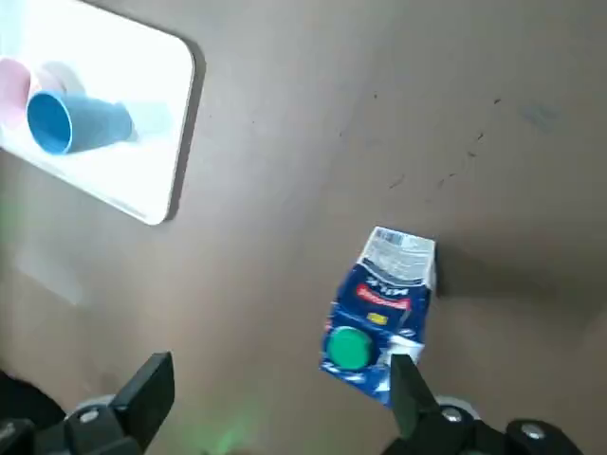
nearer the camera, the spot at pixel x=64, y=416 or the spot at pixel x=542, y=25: the spot at pixel x=542, y=25
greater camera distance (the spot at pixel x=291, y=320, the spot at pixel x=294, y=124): the spot at pixel x=291, y=320
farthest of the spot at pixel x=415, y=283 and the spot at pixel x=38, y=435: the spot at pixel x=415, y=283
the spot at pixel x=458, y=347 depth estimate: 17.8 inches
